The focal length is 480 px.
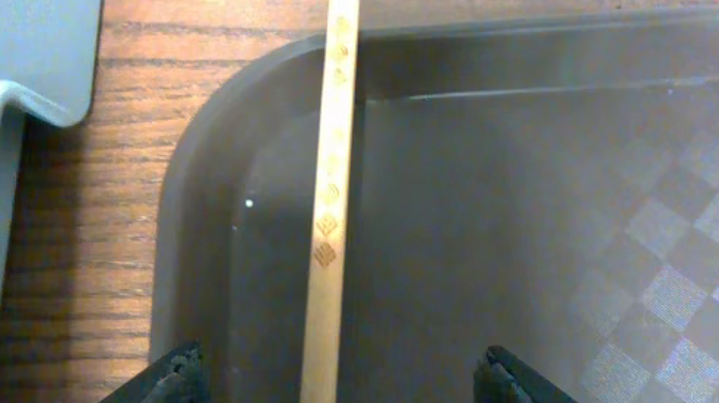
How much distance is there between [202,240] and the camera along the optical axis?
12.0 centimetres

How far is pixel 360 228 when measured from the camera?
12.5 centimetres

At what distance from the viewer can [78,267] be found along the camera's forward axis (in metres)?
0.122

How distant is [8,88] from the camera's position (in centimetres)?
10.3

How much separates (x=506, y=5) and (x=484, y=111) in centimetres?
3.5

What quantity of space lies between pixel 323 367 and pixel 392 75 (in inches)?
3.11

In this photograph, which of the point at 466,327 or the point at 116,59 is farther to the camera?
the point at 116,59

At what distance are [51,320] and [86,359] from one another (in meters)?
0.015

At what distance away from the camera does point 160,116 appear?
0.135 m

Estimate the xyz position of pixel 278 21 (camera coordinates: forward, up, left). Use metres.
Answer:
(0.144, 0.055, 0.025)

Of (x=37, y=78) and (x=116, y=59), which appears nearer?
(x=37, y=78)

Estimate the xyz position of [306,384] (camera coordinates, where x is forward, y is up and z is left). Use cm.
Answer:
(9.7, -3.8, 1.1)

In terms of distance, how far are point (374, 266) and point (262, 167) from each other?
41 mm

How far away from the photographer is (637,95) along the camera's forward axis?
5.30 inches

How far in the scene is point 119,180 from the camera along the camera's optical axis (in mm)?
129

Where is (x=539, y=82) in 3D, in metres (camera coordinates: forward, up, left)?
(0.135, 0.034, -0.051)

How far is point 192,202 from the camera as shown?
0.389 ft

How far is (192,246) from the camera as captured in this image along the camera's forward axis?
0.117 metres

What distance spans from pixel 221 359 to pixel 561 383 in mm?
82

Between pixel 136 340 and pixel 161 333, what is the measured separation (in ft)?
0.055
